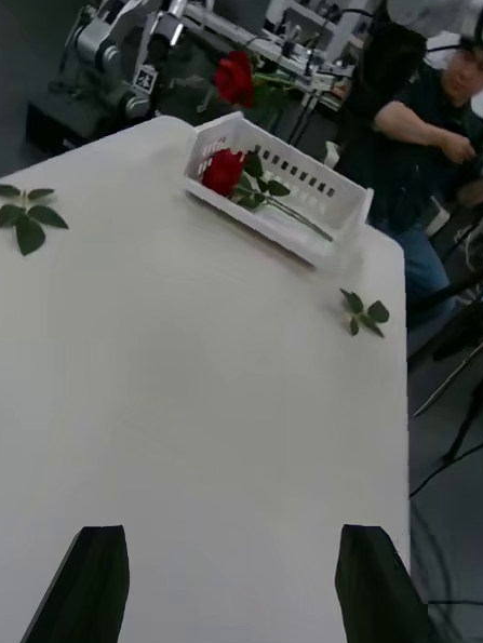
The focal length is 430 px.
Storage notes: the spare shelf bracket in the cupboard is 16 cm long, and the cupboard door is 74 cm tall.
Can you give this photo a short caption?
Red roses and a white plastic basket at the far end of a pale table in a workshop.
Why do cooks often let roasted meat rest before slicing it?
Resting helps the meat hold on to its juices when it is cut.
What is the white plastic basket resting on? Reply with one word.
Table
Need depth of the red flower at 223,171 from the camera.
Measured from the camera, the red flower at 223,171 is 32.3 inches away.
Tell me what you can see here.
I see a white table with a plastic basket holding a red rose, another red rose behind it, loose green leaves on either side, and a seated person and robotic equipment in the background.
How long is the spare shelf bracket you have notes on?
The spare shelf bracket is 16 cm long.
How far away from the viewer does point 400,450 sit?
From the lens, point 400,450 is about 23.0 inches away.
